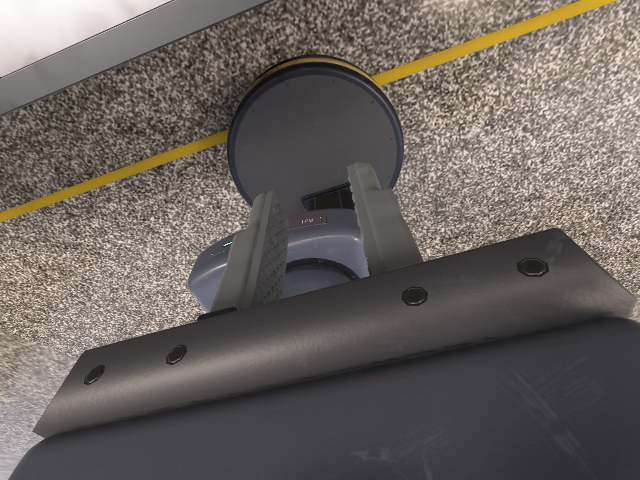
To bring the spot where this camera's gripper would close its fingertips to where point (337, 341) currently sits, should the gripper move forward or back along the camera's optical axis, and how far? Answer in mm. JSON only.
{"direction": "back", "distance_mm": 96}

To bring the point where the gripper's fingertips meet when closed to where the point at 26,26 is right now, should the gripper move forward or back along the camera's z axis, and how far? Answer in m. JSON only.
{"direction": "forward", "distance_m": 0.236}

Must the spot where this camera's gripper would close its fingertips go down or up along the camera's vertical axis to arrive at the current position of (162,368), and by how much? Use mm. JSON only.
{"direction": "down", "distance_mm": 47}

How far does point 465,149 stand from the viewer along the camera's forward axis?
4.380 feet

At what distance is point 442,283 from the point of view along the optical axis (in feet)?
0.201

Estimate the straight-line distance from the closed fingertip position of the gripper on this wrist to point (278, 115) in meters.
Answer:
0.912

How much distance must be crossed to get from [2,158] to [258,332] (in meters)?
1.780

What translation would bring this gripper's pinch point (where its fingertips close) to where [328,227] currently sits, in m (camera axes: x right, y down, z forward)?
(0.013, 0.003, 0.304)

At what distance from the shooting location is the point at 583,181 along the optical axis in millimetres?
1438

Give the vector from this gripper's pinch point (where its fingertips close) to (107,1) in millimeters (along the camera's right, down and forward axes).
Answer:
(-243, -254, 225)

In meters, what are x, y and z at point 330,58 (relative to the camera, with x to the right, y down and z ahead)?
(0.033, -0.573, 1.039)

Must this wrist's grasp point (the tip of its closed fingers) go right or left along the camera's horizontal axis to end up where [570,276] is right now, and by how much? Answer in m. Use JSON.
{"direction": "right", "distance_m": 0.043}

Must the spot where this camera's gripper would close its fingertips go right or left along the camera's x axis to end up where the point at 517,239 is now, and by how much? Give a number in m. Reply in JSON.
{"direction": "right", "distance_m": 0.040}

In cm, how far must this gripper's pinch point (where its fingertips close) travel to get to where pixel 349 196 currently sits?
94.9

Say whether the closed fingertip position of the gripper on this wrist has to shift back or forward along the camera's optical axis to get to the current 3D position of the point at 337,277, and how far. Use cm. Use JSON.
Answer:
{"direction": "forward", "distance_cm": 30.8}

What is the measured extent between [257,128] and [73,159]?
0.845m

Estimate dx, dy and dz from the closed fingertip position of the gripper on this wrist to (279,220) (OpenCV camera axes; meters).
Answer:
(-0.016, 0.012, -0.008)

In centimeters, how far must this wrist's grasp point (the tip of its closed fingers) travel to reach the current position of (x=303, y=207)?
102.8

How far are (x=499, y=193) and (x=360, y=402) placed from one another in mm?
1635

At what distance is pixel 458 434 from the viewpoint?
4.1 cm
